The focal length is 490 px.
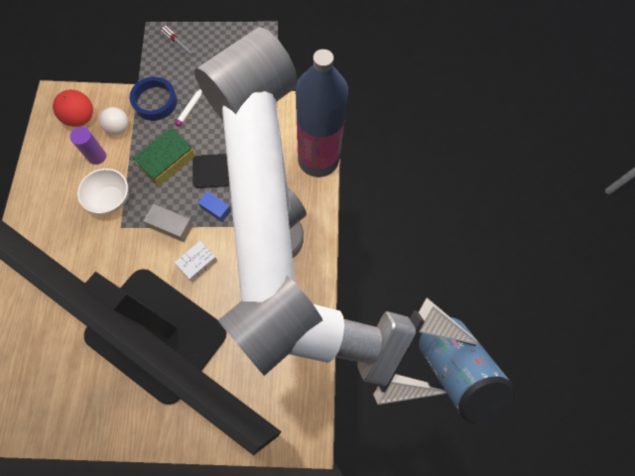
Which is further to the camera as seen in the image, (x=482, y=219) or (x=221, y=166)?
(x=482, y=219)

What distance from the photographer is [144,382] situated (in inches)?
34.03

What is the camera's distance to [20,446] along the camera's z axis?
0.834m

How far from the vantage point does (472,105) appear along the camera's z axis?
2.207 metres

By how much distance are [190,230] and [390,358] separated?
56.2 centimetres

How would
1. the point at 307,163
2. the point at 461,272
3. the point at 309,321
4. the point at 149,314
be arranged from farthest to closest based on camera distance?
the point at 461,272 → the point at 307,163 → the point at 149,314 → the point at 309,321

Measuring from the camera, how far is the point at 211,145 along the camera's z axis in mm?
1038

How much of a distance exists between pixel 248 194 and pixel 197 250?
1.547 ft

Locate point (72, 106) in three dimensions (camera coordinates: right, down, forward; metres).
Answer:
(-0.492, -0.264, 0.989)

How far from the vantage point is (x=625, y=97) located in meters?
2.239

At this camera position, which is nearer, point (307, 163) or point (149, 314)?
point (149, 314)

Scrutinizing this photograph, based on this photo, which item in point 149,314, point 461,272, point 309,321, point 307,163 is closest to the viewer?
point 309,321

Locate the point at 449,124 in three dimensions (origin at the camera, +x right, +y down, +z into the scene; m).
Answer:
(0.585, -0.501, 2.171)

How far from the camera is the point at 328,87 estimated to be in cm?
77.3

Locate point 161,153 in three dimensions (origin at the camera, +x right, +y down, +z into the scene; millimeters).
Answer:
(-313, -170, 986)

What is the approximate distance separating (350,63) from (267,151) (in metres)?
1.923

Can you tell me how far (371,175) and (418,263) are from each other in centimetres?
42.4

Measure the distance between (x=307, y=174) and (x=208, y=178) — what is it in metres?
0.201

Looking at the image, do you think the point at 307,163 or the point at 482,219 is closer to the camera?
the point at 307,163

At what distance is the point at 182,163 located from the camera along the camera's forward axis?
1005mm

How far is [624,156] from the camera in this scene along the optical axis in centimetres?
213.5

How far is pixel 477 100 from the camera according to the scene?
2.216 m

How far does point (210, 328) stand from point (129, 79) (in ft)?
5.611
